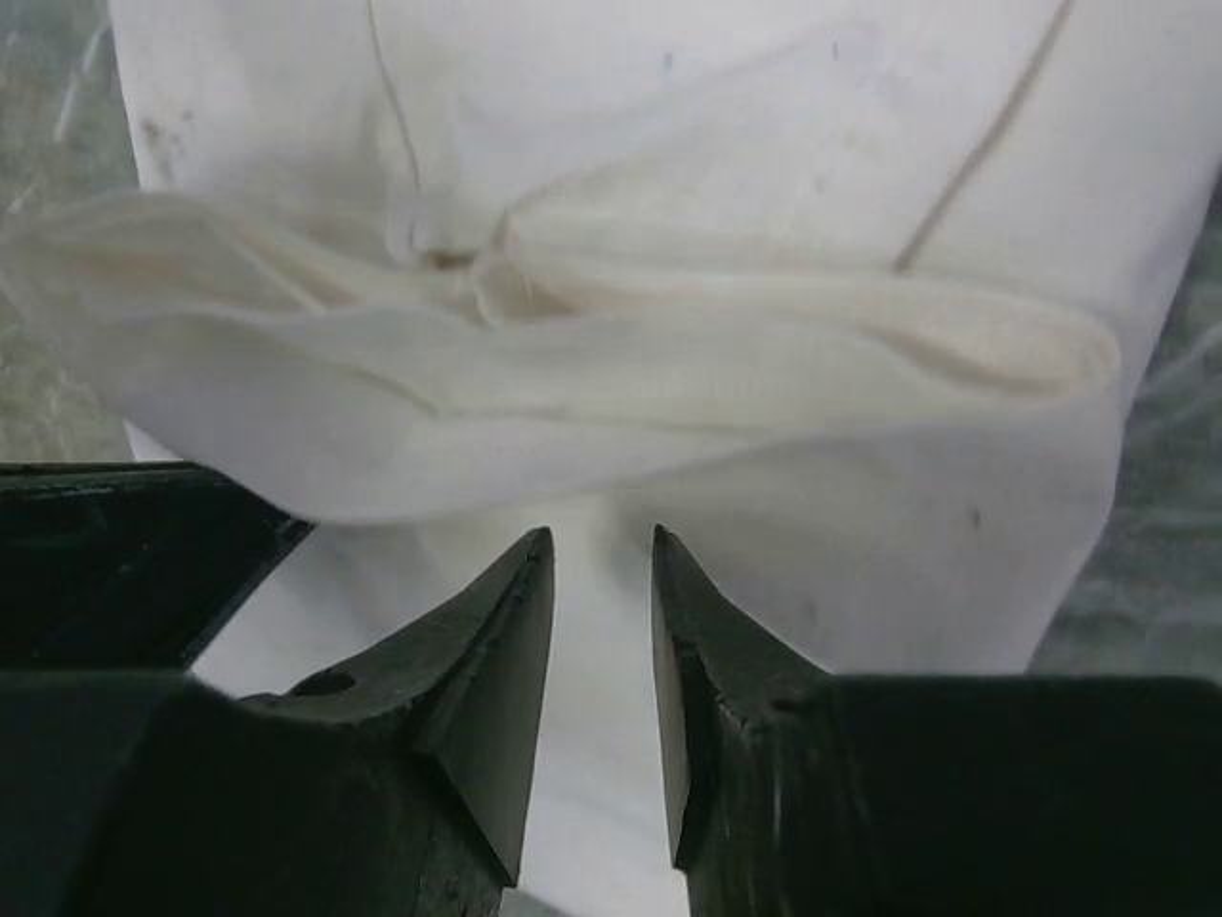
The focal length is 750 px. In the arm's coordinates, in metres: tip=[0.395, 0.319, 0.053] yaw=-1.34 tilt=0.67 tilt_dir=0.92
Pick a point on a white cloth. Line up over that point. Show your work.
White cloth: at (791, 281)
Going straight down, the gripper lands at: (640, 512)
Offset right in the image ≈ 0.029 m
Offset up in the image ≈ 0.052 m
Image right, in the arm's axes = (cos(yaw), sin(yaw)) = (cos(-1.34), sin(-1.34)) = (0.229, -0.973)
Image up, in the arm's axes = (-sin(yaw), cos(yaw)) = (0.973, 0.229)
Move = offset right * image right + offset up * image up = 0.029 * (0.229, -0.973) + 0.052 * (0.973, 0.229) = (0.057, -0.016) m
Goal = tip + move = (0.395, 0.319) + (0.057, -0.016) = (0.452, 0.303) m
Length of the move = sqrt(0.057^2 + (-0.016)^2) = 0.059 m
Lined up to begin with (within 0.02 m)? 0.059 >= 0.02, so no
